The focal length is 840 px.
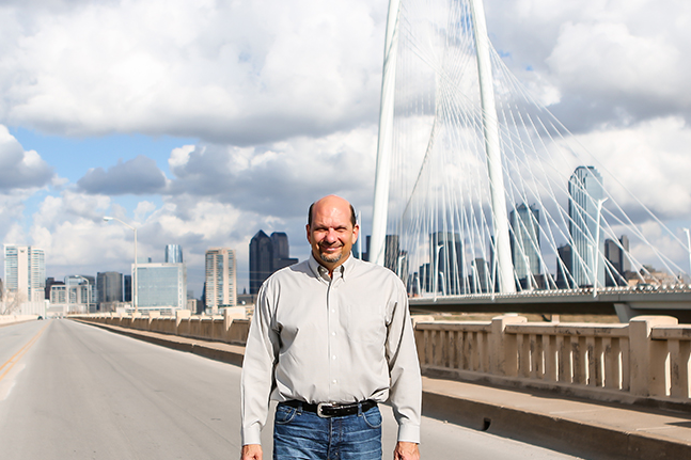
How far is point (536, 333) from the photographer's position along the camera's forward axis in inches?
478

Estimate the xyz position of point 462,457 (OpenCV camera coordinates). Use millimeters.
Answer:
(1187, 2301, 8368)

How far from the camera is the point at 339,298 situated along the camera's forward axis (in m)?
3.50

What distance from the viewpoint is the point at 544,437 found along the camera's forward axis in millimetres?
9082

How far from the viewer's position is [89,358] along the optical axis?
28450 mm

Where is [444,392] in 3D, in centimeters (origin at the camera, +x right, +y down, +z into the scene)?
(143, 234, 1197)

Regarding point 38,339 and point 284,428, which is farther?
point 38,339

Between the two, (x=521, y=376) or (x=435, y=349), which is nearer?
(x=521, y=376)

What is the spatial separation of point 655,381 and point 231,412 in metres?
6.12

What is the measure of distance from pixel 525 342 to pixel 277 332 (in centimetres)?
957

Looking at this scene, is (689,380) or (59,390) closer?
(689,380)

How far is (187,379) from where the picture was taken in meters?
19.1

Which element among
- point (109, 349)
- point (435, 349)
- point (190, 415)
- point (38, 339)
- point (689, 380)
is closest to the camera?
point (689, 380)

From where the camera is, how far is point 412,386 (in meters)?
3.59

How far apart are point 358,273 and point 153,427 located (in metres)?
8.08

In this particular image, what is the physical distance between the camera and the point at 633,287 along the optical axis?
5369cm

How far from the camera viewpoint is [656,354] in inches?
377

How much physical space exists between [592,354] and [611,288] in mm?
43355

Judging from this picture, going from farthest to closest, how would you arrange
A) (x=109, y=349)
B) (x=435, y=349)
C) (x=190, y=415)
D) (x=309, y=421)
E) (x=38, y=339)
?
1. (x=38, y=339)
2. (x=109, y=349)
3. (x=435, y=349)
4. (x=190, y=415)
5. (x=309, y=421)

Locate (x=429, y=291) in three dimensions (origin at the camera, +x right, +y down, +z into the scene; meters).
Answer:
(6.81, 5.06, 67.70)

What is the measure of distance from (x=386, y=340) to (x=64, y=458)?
615cm

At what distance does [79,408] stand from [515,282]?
130ft

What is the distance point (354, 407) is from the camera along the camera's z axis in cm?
341
